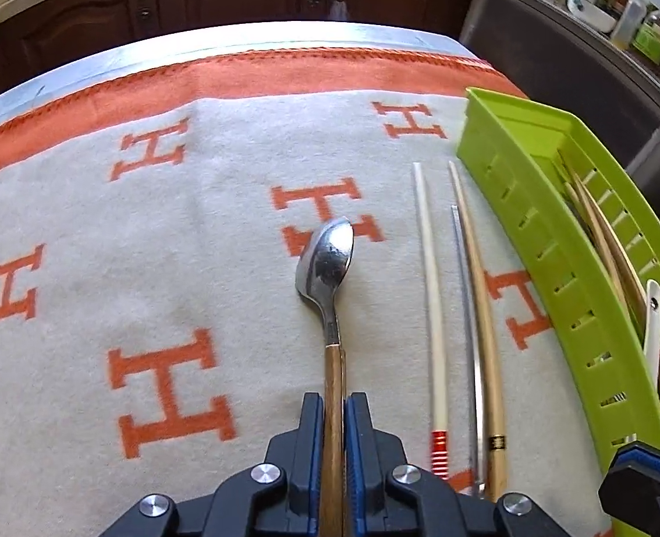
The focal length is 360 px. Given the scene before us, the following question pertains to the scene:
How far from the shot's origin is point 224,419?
11.7 cm

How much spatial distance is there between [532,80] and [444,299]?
0.739m

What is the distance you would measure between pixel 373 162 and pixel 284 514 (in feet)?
0.609

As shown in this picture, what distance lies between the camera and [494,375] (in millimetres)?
134

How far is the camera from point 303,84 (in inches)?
9.86

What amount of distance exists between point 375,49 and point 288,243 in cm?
27.5

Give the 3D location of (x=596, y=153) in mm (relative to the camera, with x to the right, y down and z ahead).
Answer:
(201, -95, 207)

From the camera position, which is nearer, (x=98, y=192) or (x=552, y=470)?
(x=552, y=470)

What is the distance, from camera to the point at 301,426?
97 millimetres

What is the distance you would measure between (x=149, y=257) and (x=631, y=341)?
21.4 cm

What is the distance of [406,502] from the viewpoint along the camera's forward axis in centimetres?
6.8

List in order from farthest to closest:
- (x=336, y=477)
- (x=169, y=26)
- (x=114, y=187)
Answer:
(x=169, y=26)
(x=114, y=187)
(x=336, y=477)

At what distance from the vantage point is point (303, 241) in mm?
165

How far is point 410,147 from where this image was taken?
0.220 m

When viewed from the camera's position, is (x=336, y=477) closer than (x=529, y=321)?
Yes

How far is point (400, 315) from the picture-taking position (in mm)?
150

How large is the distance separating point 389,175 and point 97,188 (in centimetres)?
16.9

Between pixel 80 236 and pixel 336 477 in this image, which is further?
pixel 80 236

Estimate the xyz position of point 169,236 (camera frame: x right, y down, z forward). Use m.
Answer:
(-0.076, -0.017, 0.158)

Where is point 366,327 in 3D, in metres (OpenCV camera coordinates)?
(0.015, 0.024, 0.145)

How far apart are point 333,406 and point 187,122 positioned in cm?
19.4

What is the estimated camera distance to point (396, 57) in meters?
0.308

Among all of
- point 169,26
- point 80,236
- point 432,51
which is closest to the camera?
point 80,236
